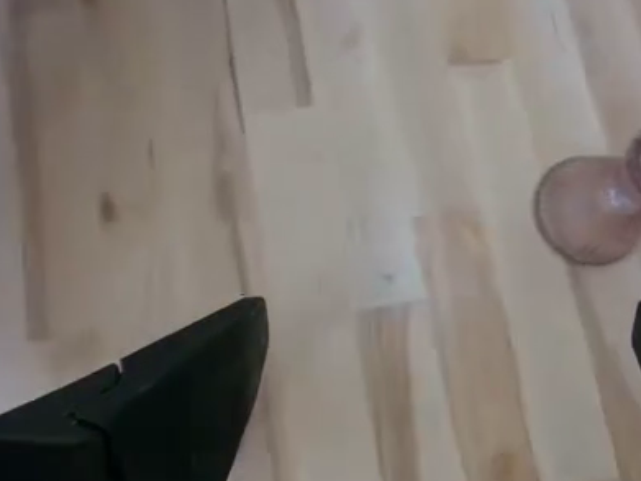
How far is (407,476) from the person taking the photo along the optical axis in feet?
0.94

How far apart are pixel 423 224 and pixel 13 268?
0.23 meters

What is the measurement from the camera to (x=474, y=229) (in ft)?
1.01

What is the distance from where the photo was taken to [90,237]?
0.32m

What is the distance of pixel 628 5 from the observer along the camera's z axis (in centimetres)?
32.7

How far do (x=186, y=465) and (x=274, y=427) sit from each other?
0.23 meters

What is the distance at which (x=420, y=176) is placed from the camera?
315 mm

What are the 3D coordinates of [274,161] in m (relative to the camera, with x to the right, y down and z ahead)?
(-0.026, -0.047, 0.324)

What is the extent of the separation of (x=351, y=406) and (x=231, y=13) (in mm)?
250

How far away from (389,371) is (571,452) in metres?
0.11

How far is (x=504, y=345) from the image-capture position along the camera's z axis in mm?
294

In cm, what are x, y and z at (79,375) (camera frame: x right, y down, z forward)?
(-12.7, 7.2, 31.0)

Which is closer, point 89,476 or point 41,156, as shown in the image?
point 89,476

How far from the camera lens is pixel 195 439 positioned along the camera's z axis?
82 mm

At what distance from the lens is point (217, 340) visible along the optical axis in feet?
0.29

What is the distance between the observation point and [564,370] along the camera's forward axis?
28.8 cm

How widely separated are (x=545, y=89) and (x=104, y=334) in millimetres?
299

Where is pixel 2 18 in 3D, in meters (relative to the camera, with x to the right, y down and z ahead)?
(-0.192, -0.136, 0.354)

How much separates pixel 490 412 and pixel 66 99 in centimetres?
30.9

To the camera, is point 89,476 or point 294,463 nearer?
point 89,476

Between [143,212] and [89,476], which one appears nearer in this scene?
[89,476]
